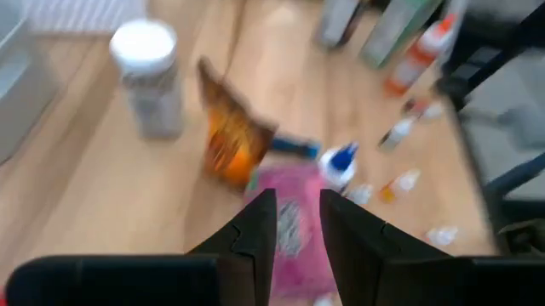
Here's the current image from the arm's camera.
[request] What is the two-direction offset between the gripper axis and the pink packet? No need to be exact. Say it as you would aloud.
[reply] one centimetre right, six centimetres down
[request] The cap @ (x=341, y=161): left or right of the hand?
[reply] right
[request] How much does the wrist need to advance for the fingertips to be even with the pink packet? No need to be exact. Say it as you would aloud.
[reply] two centimetres
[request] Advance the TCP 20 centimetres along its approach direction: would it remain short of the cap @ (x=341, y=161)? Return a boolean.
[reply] false
